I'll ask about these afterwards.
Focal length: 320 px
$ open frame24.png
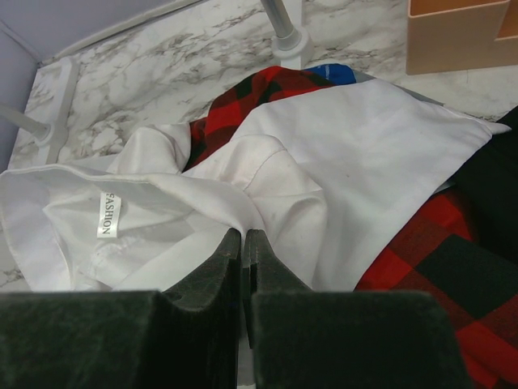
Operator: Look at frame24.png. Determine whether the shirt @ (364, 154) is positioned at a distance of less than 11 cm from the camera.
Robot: no
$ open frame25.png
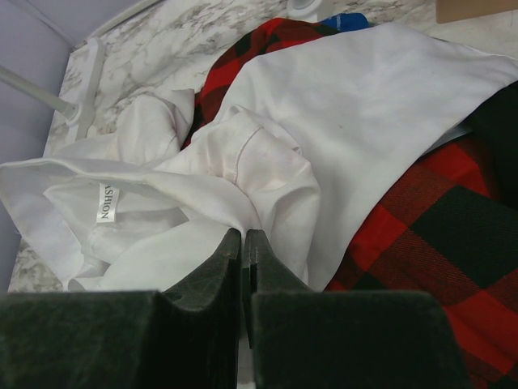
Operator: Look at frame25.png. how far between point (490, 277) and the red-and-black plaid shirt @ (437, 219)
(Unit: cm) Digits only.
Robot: 2.9
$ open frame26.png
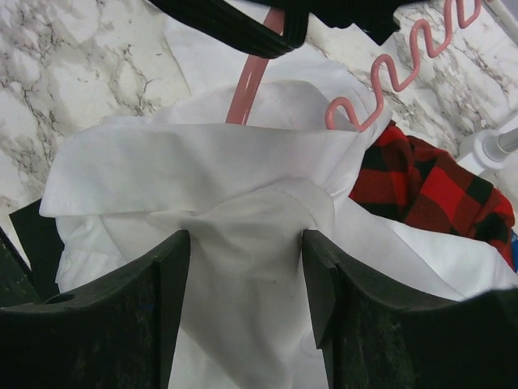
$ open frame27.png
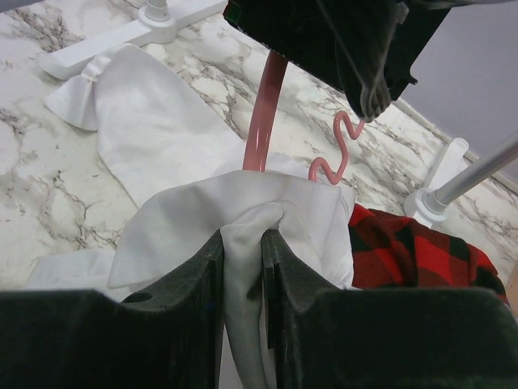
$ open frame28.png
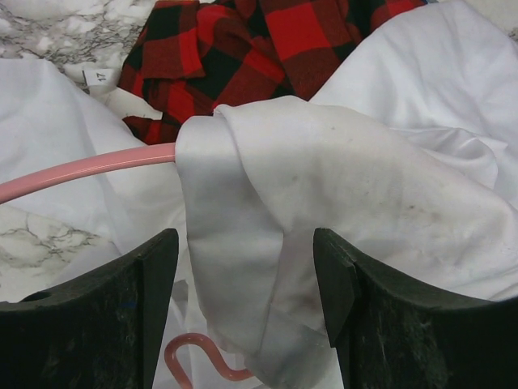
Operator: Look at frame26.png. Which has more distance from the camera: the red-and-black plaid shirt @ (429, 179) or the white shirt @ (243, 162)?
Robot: red-and-black plaid shirt
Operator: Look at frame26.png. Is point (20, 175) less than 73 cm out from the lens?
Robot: yes
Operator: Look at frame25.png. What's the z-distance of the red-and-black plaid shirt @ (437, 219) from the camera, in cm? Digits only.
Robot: 13.7
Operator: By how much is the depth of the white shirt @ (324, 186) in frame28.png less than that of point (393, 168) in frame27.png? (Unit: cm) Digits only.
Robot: 37.5
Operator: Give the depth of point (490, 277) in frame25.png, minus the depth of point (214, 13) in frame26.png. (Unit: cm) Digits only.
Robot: 5.9
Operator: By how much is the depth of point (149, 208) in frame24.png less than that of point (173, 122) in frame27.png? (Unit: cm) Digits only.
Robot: 19.3
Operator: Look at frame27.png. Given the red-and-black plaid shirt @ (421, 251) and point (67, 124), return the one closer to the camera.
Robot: red-and-black plaid shirt @ (421, 251)
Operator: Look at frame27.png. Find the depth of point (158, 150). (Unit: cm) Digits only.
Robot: 38.4
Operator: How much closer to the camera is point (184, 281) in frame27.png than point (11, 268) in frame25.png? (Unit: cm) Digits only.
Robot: 55.8
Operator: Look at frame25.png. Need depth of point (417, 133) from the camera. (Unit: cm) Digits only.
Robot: 15.7
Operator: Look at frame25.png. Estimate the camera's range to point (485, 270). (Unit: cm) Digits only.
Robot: 12.5
